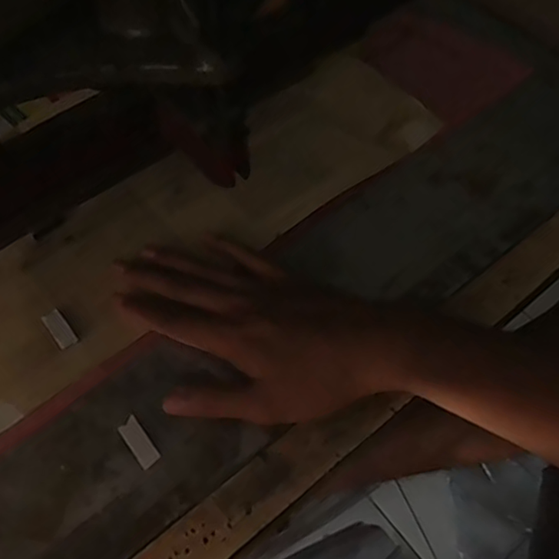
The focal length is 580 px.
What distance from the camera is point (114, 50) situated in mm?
306

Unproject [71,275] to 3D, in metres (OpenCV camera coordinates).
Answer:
(-0.145, -0.003, 0.403)

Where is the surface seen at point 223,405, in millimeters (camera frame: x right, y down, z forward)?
(-33, 75, 342)

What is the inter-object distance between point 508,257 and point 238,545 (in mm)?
274

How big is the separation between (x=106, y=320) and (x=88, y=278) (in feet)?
0.12

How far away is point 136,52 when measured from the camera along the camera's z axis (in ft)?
1.00

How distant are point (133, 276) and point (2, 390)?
0.11 metres

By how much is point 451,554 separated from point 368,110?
0.92 m

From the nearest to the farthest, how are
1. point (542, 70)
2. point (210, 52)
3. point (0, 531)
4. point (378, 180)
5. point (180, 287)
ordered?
point (210, 52), point (0, 531), point (180, 287), point (378, 180), point (542, 70)

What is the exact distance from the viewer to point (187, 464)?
0.34 meters

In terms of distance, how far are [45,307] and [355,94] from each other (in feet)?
1.05

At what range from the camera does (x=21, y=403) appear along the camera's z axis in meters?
0.36

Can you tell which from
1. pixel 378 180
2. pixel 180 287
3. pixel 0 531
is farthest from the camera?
pixel 378 180

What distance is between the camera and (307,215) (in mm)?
437

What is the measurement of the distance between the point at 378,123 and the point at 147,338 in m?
0.27

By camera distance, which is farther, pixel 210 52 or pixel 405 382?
pixel 405 382

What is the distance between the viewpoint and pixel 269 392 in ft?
1.11

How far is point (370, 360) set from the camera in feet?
1.08

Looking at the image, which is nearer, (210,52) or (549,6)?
(210,52)

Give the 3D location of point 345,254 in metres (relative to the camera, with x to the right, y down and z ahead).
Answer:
(0.048, -0.018, 0.417)

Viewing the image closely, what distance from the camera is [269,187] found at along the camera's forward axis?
1.482ft

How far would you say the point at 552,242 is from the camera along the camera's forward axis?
438 mm
